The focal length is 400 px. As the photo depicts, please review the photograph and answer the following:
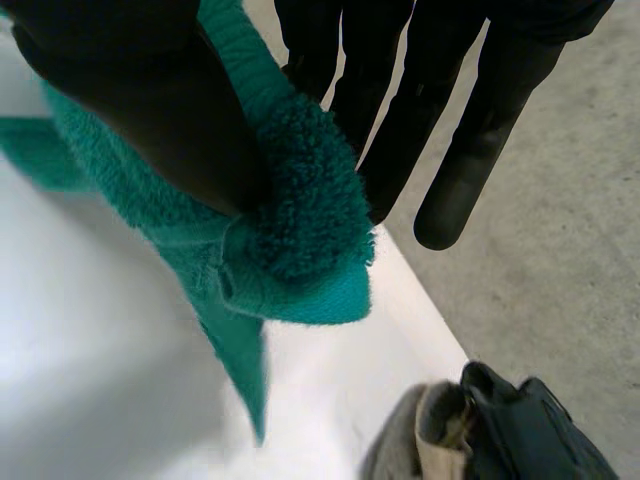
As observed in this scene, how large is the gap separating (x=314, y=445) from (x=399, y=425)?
0.102 meters

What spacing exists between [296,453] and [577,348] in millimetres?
531

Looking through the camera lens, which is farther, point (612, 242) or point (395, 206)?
point (395, 206)

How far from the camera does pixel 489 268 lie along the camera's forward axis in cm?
70.4

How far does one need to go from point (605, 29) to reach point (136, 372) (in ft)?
2.439

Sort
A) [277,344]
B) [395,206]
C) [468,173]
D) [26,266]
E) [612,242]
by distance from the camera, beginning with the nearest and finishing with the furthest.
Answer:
[468,173], [26,266], [277,344], [612,242], [395,206]

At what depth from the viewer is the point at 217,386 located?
34.5cm

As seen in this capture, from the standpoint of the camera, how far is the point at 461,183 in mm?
120

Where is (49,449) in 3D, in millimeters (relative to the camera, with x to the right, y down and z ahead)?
(-166, 132, 242)

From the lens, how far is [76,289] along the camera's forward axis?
0.305 meters

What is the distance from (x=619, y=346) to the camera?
0.614 meters

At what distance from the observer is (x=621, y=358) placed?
614mm

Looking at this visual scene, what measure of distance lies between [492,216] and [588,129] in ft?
0.628

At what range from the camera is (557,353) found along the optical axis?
2.173 feet

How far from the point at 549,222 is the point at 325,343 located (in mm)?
436

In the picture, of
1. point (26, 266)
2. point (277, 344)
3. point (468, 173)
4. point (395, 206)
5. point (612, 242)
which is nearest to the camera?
point (468, 173)

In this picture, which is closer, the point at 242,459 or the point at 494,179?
the point at 242,459

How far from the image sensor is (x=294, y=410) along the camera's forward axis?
0.388m

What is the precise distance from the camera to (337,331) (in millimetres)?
500

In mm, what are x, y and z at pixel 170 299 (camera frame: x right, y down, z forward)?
(-134, 57, 360)

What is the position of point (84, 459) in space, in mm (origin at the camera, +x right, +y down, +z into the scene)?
(-150, 144, 251)

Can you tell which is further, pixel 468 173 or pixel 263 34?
pixel 263 34

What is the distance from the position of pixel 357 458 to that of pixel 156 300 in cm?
26.2
